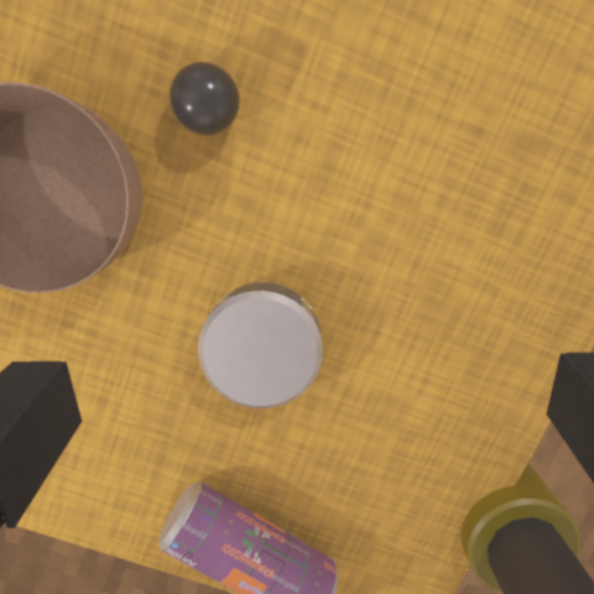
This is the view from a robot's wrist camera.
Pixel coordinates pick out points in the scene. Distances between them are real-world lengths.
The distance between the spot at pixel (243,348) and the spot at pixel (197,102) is 16 centimeters.
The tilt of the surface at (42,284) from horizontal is 86 degrees.
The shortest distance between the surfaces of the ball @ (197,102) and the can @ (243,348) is 10 centimeters.
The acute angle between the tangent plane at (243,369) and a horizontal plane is 0 degrees.
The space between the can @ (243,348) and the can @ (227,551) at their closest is 8 centimeters.
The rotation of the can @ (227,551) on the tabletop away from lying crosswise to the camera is 35 degrees.
